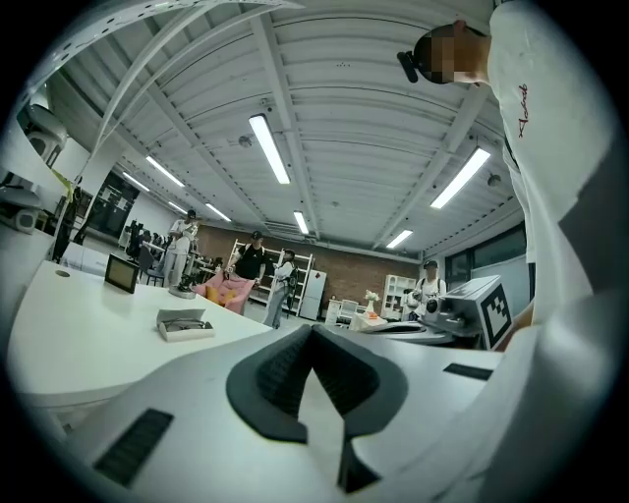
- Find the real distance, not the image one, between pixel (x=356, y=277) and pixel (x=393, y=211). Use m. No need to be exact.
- Approximately 2.4 m.
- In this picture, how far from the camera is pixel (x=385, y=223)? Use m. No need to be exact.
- Estimated at 3.5 m.
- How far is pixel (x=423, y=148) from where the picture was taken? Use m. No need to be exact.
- Its depth is about 1.5 m.
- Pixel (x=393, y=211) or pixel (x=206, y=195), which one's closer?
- That would be pixel (x=393, y=211).
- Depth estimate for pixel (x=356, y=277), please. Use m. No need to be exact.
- Its depth is about 4.6 m.
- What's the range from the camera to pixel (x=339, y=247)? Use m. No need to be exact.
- Roughly 4.8 m from the viewpoint.
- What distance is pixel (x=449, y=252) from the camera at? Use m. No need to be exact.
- That's 3.5 m.
